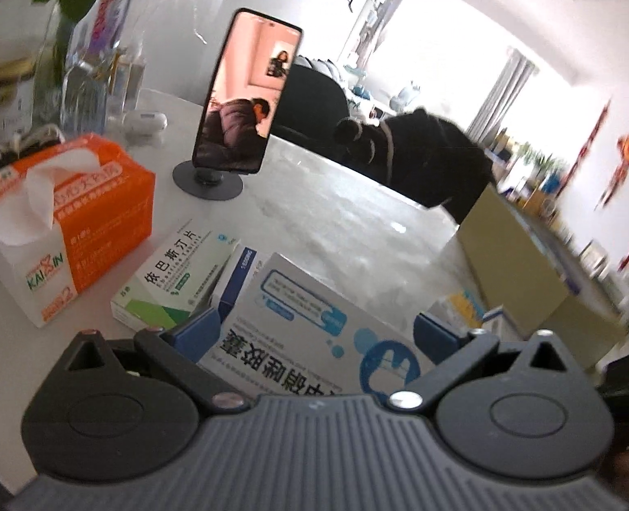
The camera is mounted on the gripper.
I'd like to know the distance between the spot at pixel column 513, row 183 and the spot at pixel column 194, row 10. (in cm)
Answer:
Roughly 387.4 cm.
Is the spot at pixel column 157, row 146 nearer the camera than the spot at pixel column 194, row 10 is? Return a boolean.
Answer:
True
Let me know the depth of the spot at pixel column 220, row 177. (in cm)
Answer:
Roughly 33.3 cm.
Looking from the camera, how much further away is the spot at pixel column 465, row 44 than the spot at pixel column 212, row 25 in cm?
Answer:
Roughly 264.8 cm.
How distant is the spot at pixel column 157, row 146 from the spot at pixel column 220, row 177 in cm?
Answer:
Roughly 10.9 cm.
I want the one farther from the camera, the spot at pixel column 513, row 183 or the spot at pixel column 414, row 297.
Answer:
The spot at pixel column 513, row 183.
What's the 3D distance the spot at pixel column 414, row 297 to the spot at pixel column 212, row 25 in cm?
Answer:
Roughly 81.4 cm.
